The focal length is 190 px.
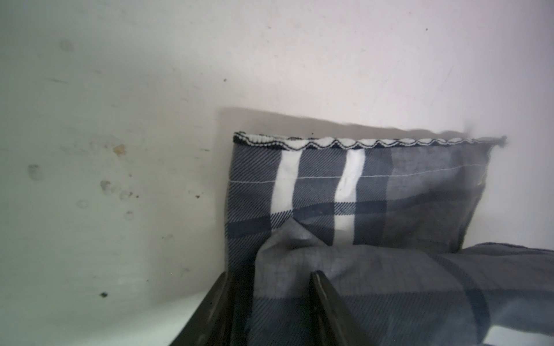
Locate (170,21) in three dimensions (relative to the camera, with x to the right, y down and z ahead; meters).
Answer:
(-0.044, -0.059, 0.081)

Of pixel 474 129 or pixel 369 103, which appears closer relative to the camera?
pixel 369 103

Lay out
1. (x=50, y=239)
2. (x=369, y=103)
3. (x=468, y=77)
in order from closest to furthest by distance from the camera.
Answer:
(x=50, y=239)
(x=369, y=103)
(x=468, y=77)

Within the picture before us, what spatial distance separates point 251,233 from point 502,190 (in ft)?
0.888

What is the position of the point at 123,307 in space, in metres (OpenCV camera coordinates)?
(-0.068, 0.057, 0.086)

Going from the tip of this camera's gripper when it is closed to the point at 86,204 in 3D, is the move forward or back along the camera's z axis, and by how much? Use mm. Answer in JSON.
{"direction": "back", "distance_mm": 17}

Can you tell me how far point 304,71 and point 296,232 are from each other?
0.083m

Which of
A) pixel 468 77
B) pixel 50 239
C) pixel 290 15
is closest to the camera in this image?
pixel 50 239

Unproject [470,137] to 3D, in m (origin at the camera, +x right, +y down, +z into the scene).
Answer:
(0.166, -0.026, 0.165)

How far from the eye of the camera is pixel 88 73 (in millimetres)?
74

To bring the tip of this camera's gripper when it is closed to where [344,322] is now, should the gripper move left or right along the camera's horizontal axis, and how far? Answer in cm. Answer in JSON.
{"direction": "right", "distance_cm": 2.3}

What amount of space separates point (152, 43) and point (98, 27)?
1.8 cm

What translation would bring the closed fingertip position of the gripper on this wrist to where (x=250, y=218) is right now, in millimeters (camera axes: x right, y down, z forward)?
(-13, -27, 4)

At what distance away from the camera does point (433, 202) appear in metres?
0.154

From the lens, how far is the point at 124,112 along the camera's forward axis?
7.9 centimetres

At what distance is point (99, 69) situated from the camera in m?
0.075

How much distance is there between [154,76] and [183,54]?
1.5 centimetres

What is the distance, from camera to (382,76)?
4.89 inches

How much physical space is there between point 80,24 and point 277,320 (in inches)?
5.17

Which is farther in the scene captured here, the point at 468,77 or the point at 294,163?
the point at 468,77

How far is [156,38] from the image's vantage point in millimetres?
80

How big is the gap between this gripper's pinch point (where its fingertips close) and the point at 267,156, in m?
0.057

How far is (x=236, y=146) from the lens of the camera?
0.094 m

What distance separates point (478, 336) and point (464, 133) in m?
0.140

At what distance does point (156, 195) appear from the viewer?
0.284 feet

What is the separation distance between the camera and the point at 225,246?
0.323 feet

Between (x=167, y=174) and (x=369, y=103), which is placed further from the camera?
(x=369, y=103)
